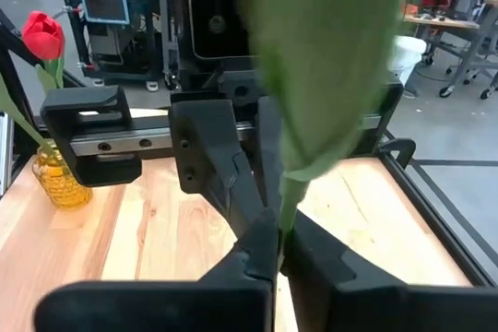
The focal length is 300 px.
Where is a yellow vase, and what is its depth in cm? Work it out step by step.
Position in the image: (70, 195)
Endpoints: (36, 153), (80, 206)
Apparent size = sqrt((80 - 36)**2 + (206 - 153)**2) = 69 px
Real size ~ 10.2 cm
Distance = focal length * real size / apparent size = 300 * 10.2 / 69 = 44.3 cm
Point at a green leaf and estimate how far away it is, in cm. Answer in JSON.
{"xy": [47, 82], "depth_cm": 30.3}
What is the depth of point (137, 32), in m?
2.608
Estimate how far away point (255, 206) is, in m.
0.124
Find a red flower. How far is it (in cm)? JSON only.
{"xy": [43, 37], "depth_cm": 25.6}
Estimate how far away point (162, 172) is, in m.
0.568
